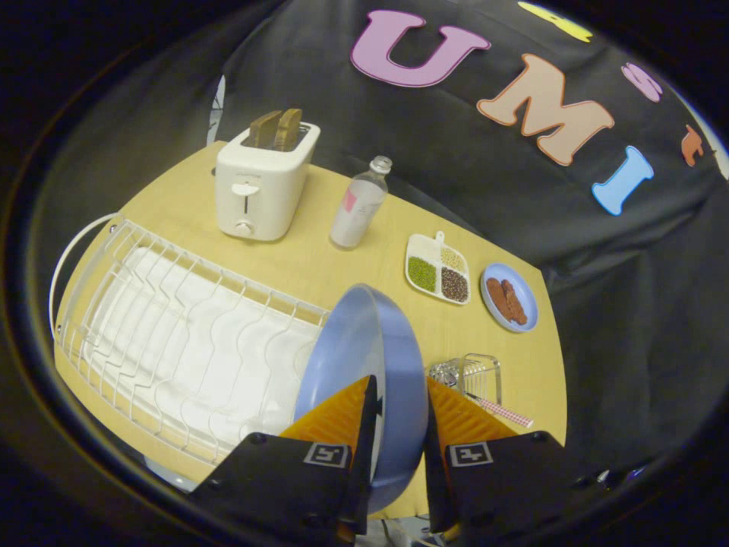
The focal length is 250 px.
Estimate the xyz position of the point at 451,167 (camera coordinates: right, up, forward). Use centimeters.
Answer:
(24.4, 36.6, 64.5)

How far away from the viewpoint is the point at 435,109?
0.503 metres

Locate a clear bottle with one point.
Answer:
(360, 204)

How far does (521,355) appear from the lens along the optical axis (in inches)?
18.06

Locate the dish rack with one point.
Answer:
[177,342]

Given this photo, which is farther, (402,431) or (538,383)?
(538,383)

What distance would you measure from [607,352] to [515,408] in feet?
2.205

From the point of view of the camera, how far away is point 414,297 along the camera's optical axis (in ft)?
1.471

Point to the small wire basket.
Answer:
(473, 374)

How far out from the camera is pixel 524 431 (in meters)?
0.335

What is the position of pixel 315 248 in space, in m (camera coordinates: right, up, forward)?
(-0.090, 0.052, 0.447)

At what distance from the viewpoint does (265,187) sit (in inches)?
12.40

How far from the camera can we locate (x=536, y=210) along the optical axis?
0.636 meters

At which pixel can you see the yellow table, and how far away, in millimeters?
(335, 265), 439 millimeters

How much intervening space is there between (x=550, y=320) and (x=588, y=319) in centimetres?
39.4

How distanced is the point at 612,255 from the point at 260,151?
3.723 feet

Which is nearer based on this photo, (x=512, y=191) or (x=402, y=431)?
(x=402, y=431)

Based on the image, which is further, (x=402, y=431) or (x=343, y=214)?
(x=343, y=214)

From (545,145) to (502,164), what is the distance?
0.518 feet

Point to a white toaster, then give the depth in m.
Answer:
(263, 181), 0.307 m

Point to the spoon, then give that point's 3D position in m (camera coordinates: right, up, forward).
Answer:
(506,414), at (0.174, -0.209, 0.230)

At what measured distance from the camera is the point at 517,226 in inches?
27.91

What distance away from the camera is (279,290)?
1.229 ft
